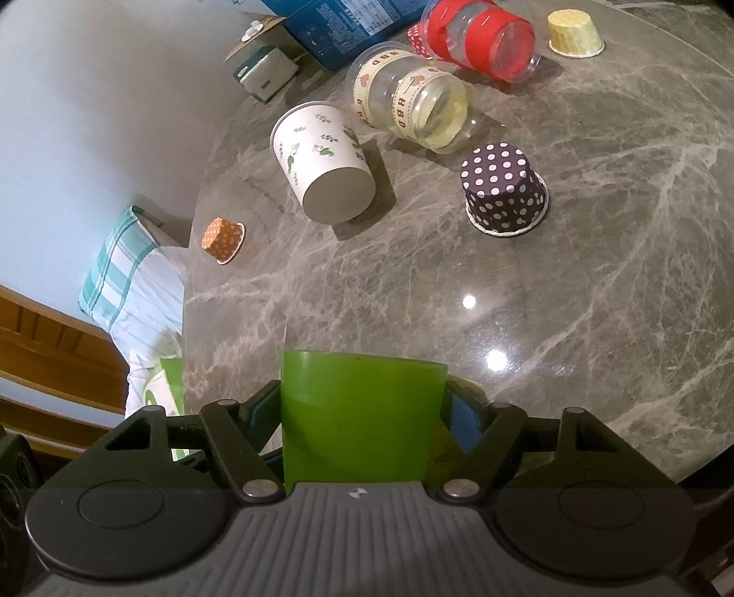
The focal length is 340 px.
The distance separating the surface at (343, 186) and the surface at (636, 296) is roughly 0.18 m.
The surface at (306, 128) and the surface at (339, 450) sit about 0.20 m from each other.
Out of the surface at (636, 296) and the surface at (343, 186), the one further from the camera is the surface at (343, 186).
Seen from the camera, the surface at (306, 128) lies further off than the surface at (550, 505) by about 0.17 m.
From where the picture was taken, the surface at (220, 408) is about 0.09 m away.
